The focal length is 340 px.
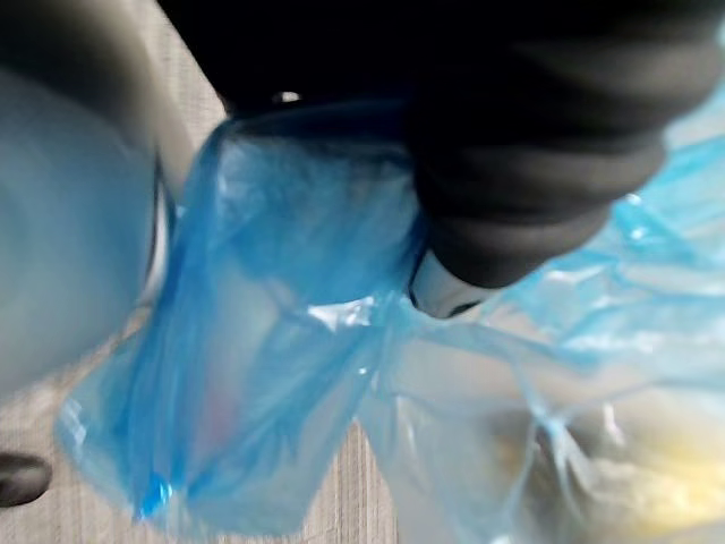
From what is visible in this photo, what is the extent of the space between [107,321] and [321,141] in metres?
0.12

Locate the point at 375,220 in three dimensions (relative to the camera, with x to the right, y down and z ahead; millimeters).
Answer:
(1, -16, 86)

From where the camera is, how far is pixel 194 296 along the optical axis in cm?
9.6

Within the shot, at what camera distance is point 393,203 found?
0.08 m

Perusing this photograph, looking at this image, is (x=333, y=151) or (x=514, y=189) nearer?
(x=514, y=189)

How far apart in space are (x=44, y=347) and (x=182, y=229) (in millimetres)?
95

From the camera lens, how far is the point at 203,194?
0.276 ft

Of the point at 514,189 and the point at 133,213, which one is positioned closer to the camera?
the point at 514,189

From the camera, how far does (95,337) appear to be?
0.475 feet

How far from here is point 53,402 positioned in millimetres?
466

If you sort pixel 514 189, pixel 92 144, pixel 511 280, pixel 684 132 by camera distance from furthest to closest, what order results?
1. pixel 684 132
2. pixel 92 144
3. pixel 511 280
4. pixel 514 189

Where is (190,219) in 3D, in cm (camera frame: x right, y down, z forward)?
(-4.6, -1.6, 8.7)

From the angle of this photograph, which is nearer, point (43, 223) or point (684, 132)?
point (43, 223)

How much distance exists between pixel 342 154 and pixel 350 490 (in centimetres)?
74.4

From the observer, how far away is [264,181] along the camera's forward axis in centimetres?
8.8

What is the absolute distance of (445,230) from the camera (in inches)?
2.58

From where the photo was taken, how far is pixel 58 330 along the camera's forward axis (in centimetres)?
12.7

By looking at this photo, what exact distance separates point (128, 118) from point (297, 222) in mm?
91

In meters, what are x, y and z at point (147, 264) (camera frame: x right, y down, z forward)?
(-0.089, -0.007, 0.134)

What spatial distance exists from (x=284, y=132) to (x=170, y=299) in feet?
0.19

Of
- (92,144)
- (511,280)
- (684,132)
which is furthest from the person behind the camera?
(684,132)

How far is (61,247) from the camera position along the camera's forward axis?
0.10 metres
